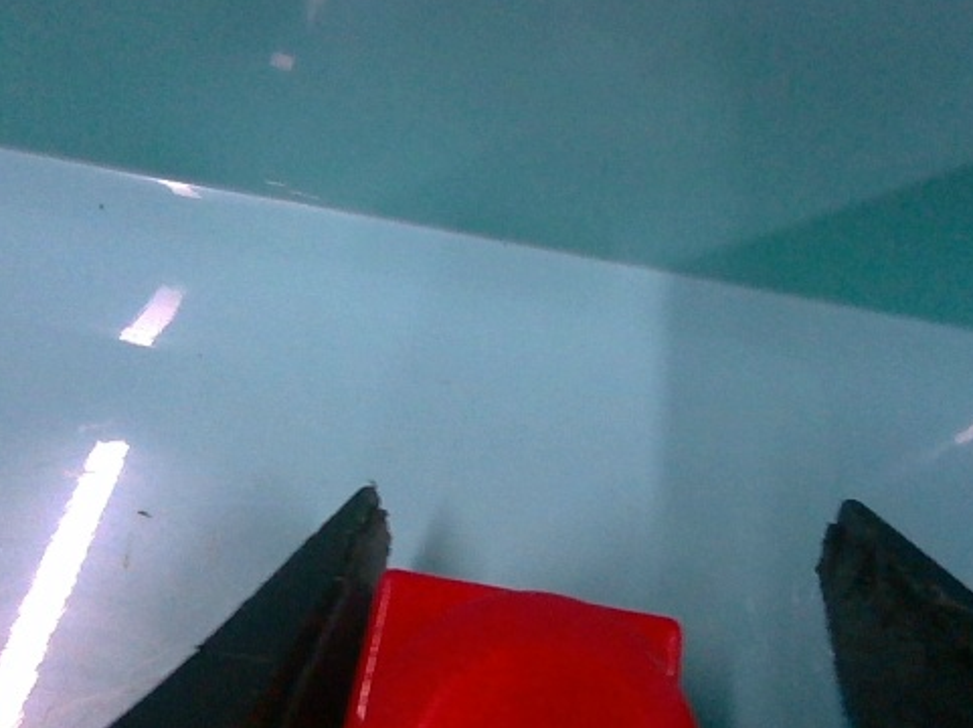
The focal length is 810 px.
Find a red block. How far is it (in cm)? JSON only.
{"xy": [518, 688], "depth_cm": 7.1}
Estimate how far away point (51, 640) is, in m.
0.105
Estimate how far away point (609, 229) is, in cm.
12.8
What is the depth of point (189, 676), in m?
0.068
